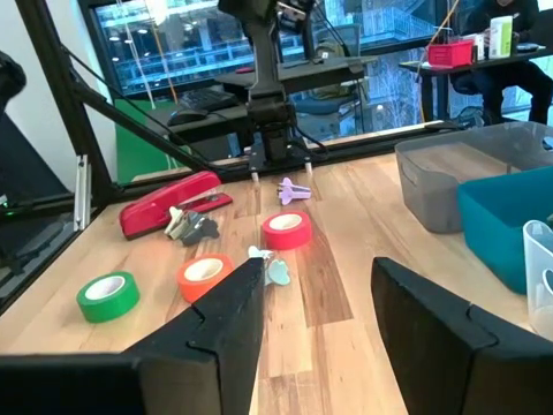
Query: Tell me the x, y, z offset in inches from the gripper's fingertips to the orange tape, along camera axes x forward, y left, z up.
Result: [12.4, 4.0, -2.0]
